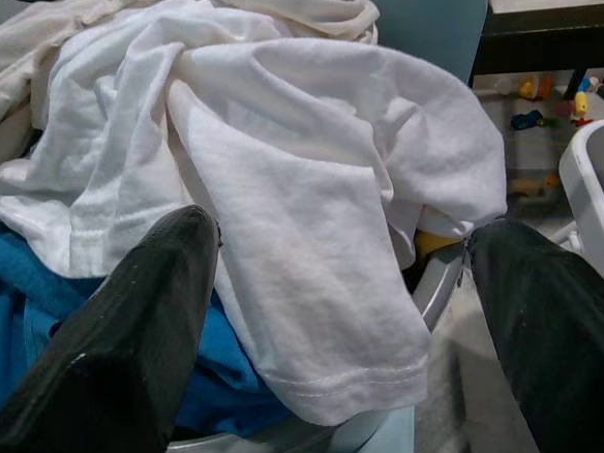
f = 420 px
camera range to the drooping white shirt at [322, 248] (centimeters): 13.7
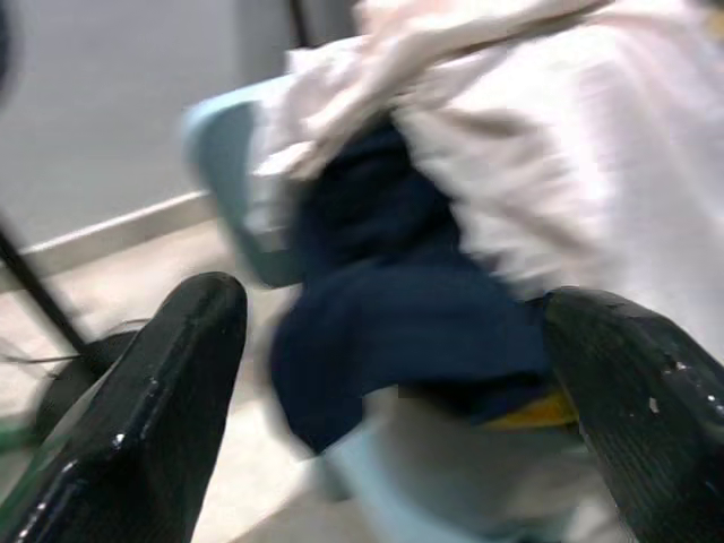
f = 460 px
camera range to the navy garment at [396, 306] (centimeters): 22.3
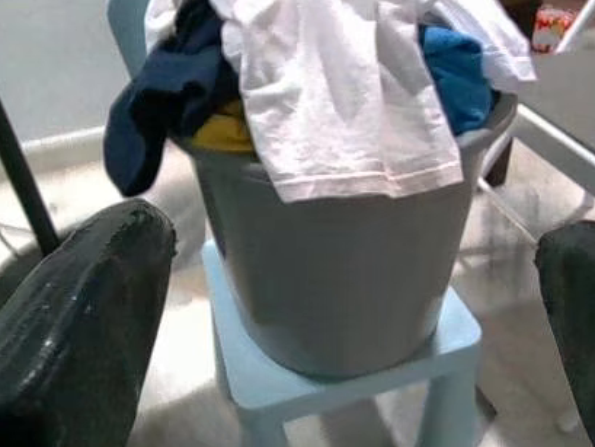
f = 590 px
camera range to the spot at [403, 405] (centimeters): 98.1
